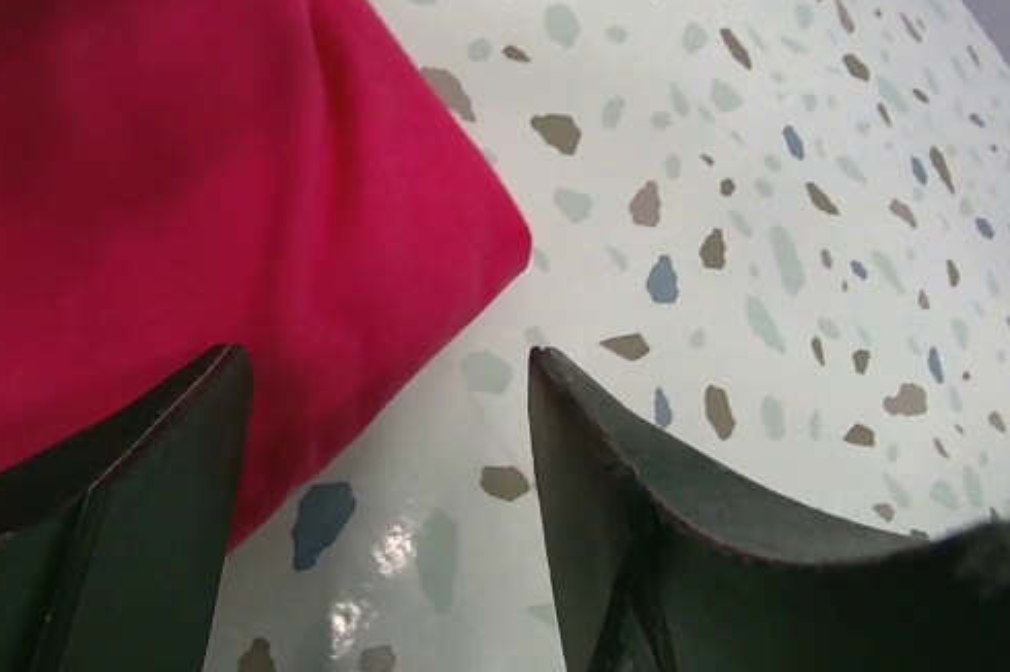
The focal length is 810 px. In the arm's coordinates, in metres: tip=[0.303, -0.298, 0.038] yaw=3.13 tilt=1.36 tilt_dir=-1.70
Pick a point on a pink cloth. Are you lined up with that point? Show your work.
Pink cloth: pixel (126, 139)
Spot straight below the gripper: (342, 394)
Error right in the image ≈ -0.050 m
Error up in the image ≈ 0.042 m
Image right, in the arm's axes = (cos(yaw), sin(yaw)) = (cos(3.13), sin(3.13)) = (-1.000, 0.012)
Image up, in the arm's axes = (-sin(yaw), cos(yaw)) = (-0.012, -1.000)
Move = error right * image right + error up * image up = -0.050 * (-1.000, 0.012) + 0.042 * (-0.012, -1.000) = (0.049, -0.043) m
Target = tip + move = (0.303, -0.298) + (0.049, -0.043) = (0.352, -0.341) m
Length of the move = sqrt(0.049^2 + (-0.043)^2) = 0.065 m
Lined up (within 0.02 m)? 0.065 >= 0.02, so no
